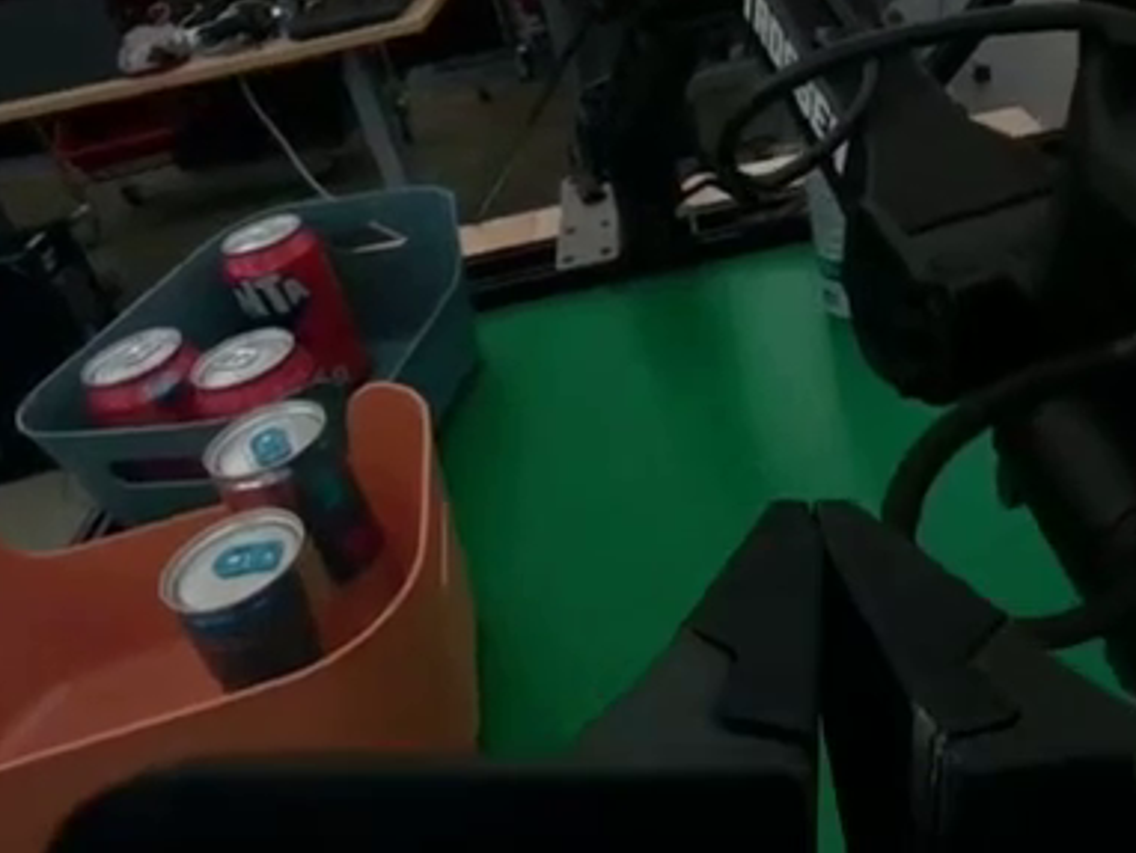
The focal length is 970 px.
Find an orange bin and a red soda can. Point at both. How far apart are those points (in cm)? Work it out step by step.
Orange bin: pixel (34, 688), depth ≈ 48.5 cm
Red soda can: pixel (132, 375), depth ≈ 50.7 cm
Difference across the image ≈ 16.4 cm
Depth difference = 50.7 − 48.5 = 2.2 cm
Distance = √(difference across the image² + depth difference²) = √(16.4² + 2.2²) = 16.5 cm
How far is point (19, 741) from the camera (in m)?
0.47
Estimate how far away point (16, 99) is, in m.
2.30
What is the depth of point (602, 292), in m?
0.75
